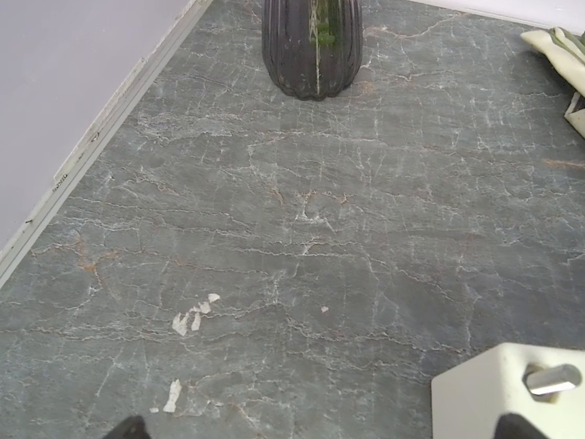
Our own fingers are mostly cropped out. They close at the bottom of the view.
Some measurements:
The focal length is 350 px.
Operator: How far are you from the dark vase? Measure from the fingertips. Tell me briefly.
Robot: Estimated at 321 mm.
